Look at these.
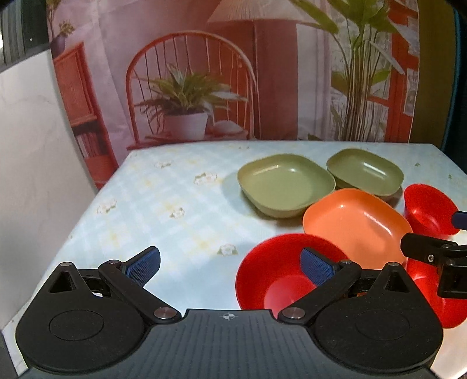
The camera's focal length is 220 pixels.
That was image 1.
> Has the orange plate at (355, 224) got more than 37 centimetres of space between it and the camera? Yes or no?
No
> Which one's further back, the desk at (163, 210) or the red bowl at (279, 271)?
The desk
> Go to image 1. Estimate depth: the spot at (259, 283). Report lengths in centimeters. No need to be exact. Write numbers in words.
Twenty centimetres
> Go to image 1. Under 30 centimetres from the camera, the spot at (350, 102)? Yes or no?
No
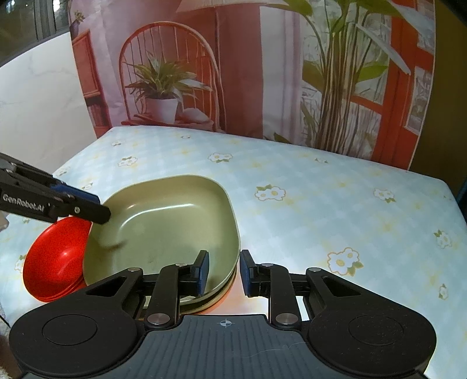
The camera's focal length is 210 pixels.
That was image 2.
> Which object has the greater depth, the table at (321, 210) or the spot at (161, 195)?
The table at (321, 210)
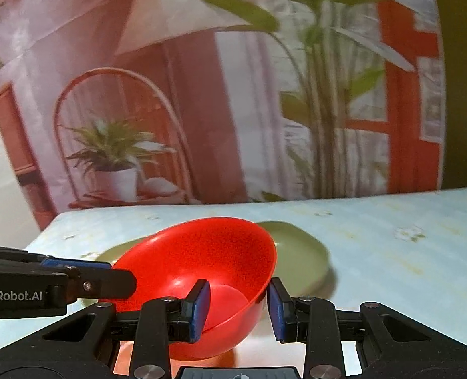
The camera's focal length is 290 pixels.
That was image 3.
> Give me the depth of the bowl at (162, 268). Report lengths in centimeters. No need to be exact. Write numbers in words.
Twenty centimetres
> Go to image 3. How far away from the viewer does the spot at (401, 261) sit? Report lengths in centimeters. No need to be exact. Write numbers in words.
Thirty-two centimetres
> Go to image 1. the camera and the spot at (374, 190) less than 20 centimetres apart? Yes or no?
No
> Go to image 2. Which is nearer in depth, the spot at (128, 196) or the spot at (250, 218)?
The spot at (128, 196)
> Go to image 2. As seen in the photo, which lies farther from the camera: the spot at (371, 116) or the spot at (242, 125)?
The spot at (242, 125)
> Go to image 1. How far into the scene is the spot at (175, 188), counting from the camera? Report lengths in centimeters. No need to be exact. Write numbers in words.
Forty centimetres
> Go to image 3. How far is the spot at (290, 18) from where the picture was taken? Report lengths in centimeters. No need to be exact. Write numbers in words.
Forty-four centimetres
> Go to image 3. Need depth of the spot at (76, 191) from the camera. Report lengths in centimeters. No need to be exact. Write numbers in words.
Eighty centimetres
